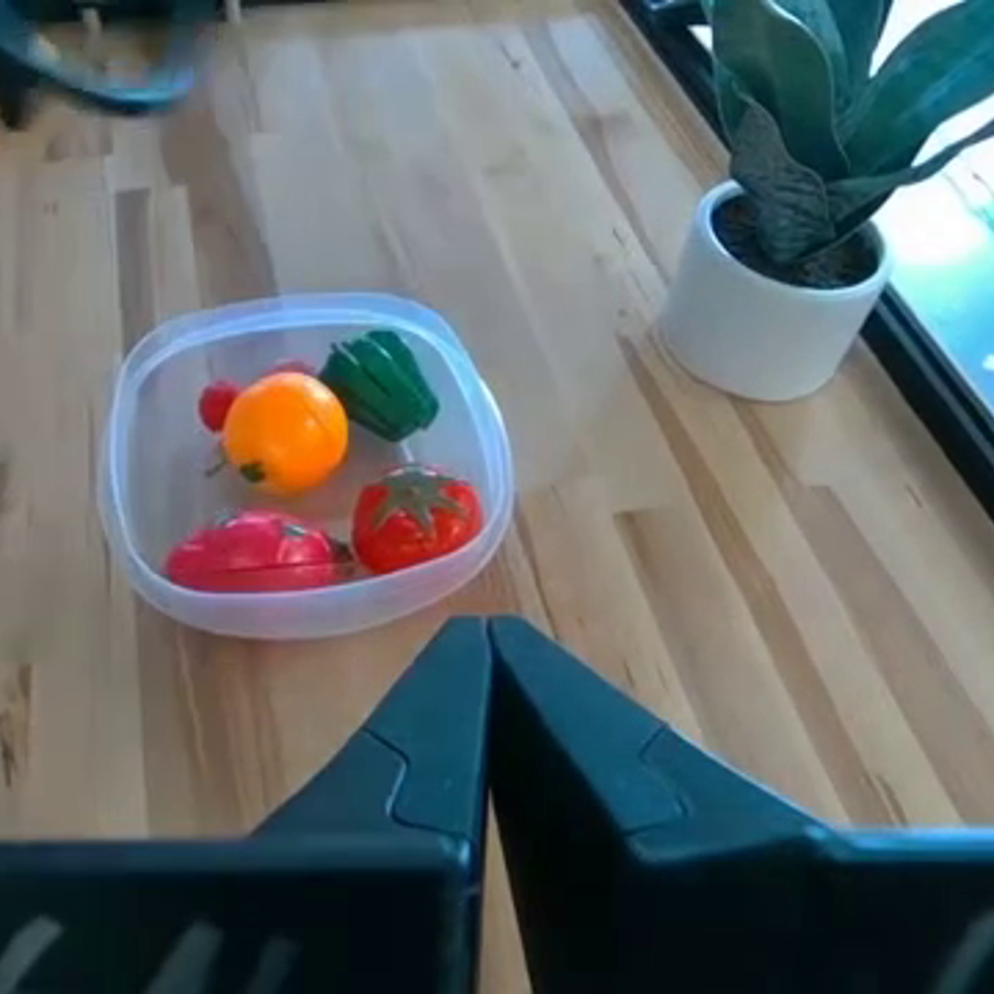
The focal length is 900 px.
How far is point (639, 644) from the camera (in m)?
0.392
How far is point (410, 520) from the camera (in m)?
0.379
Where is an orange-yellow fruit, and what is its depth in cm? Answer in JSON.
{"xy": [285, 437], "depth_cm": 40.4}
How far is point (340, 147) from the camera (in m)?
0.593
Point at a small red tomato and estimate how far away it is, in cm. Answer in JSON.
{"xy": [421, 514], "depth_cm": 38.0}
